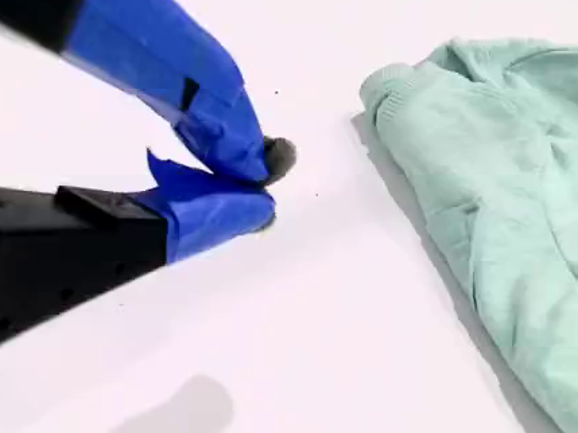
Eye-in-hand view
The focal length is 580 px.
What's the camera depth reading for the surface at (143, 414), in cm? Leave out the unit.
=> 14.8
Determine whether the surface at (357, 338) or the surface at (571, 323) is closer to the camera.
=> surface at (571, 323)
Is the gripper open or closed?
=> The gripper is closed, with its fingertips together.
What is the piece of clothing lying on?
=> A white surface
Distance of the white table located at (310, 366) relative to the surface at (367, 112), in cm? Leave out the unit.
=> 13.3
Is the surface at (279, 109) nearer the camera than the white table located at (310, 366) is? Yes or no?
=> No.
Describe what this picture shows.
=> A black gripper with blue-wrapped fingers is held above a white surface, beside a mint green garment.
